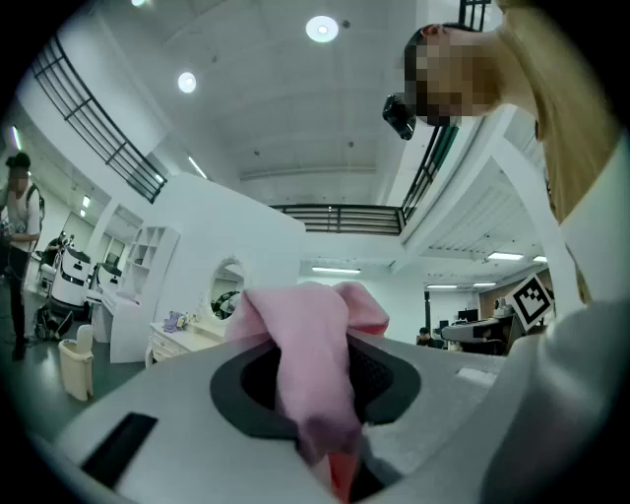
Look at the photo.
Comparing how far the surface at (200, 303) and the surface at (319, 235) are from the camera, the farther is the surface at (319, 235).
The vector from the surface at (381, 301) to the surface at (319, 235) has a length of 2.50 m.
Seen from the camera, the surface at (358, 263) lies at a depth of 4.17 m.
